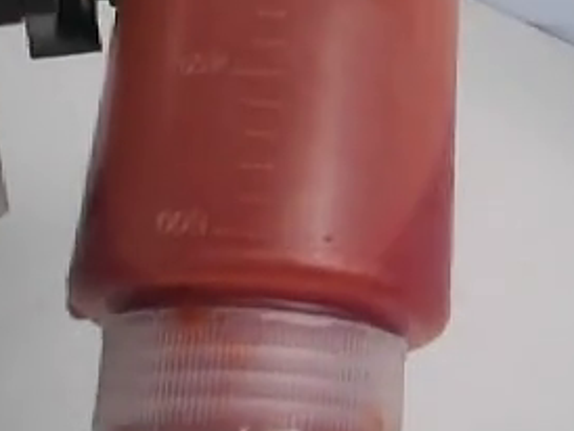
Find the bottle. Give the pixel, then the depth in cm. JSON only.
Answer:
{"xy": [285, 59], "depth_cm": 14.7}

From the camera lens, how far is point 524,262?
489 millimetres

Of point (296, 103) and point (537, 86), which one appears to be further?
point (537, 86)

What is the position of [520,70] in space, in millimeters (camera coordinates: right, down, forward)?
(146, -91, 633)

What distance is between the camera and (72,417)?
1.342 ft

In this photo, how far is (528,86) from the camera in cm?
61.7

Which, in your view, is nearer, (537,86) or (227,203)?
(227,203)

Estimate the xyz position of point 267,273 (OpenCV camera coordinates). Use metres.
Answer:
(-0.003, 0.008, 0.138)

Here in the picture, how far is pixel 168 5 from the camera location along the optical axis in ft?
0.506

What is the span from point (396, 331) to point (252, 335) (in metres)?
0.021

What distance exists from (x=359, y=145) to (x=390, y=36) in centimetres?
1.8

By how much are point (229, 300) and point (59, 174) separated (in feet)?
1.326

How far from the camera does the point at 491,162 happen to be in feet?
1.813

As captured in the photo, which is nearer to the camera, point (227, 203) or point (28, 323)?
point (227, 203)

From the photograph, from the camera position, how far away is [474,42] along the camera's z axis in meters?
0.659

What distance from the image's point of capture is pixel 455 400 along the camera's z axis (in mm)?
421

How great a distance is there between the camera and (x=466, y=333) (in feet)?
1.477

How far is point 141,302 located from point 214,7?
4.4 cm
